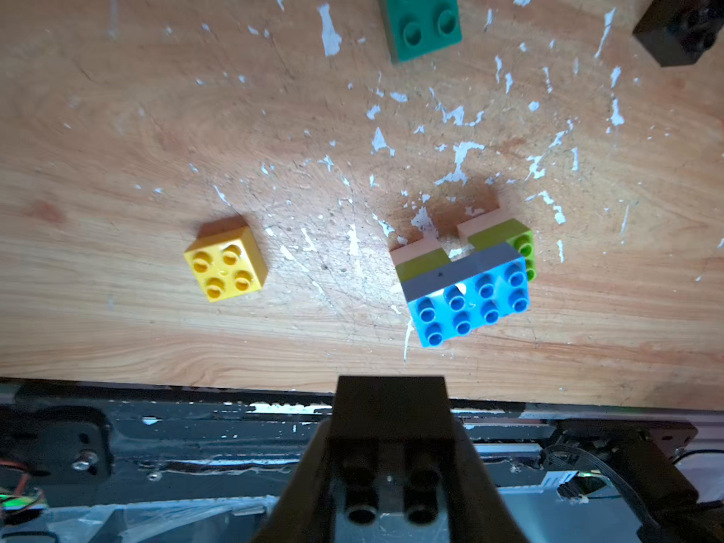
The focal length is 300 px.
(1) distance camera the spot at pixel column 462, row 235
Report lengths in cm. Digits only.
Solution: 19.2
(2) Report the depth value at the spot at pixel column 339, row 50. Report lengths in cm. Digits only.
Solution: 15.2
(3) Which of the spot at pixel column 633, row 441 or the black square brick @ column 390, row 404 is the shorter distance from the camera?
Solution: black square brick @ column 390, row 404
